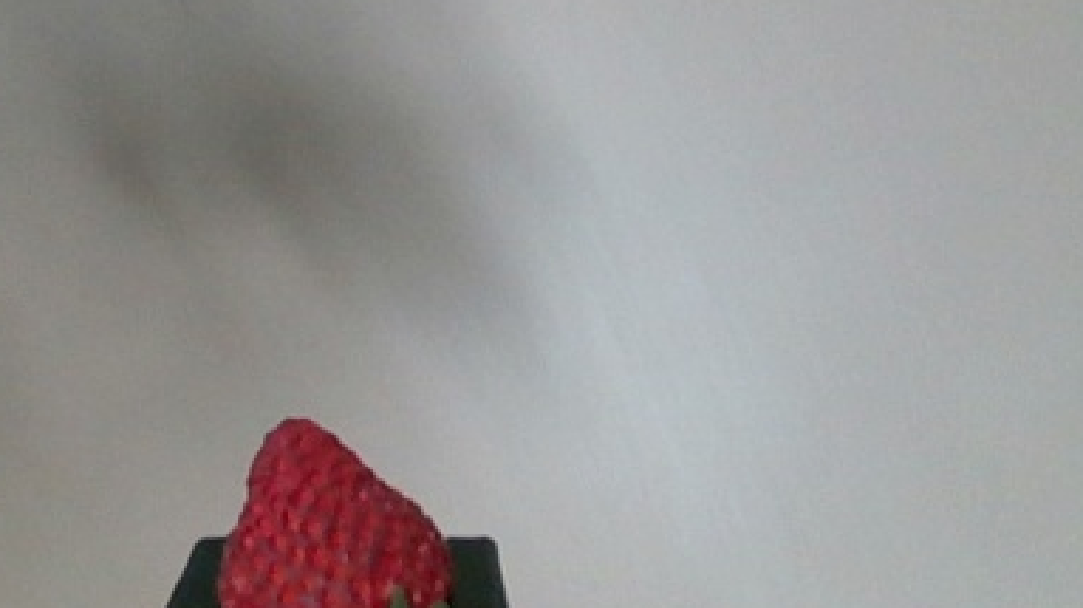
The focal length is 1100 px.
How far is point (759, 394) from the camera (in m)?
0.314
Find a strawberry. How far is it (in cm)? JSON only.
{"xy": [335, 575], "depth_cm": 13.4}
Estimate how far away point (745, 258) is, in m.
0.311
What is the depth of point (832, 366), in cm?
31.3
